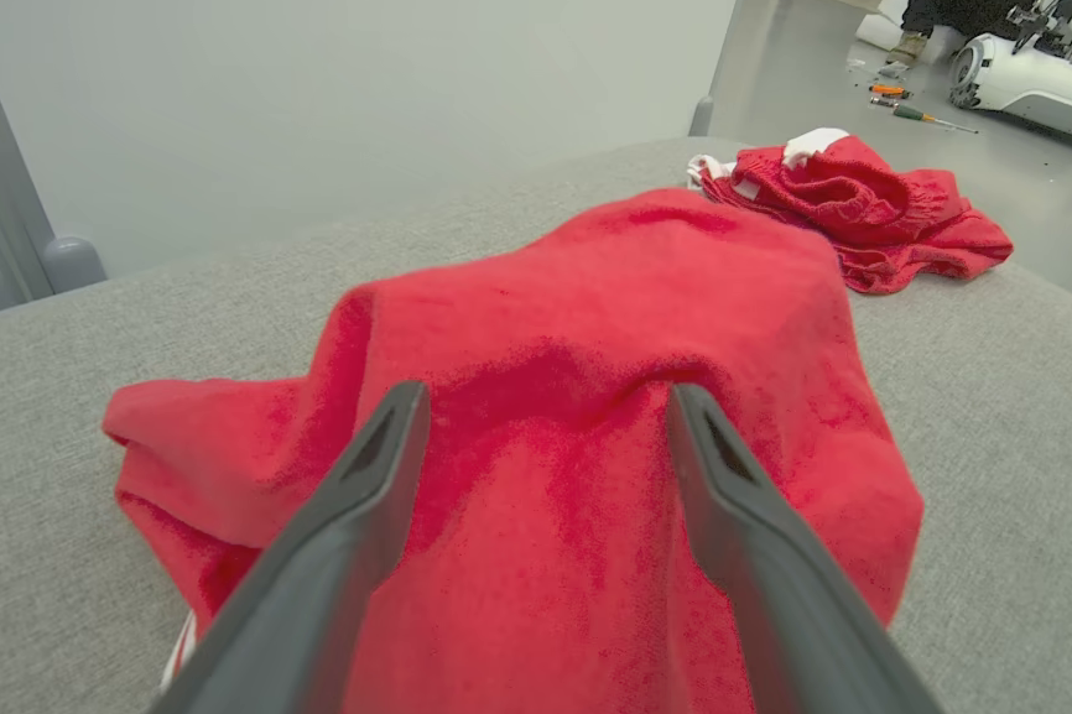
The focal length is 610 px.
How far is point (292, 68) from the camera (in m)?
0.557
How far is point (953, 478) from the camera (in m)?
0.257
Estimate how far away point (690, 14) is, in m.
0.863
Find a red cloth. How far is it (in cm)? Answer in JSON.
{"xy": [905, 227], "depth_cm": 35.7}
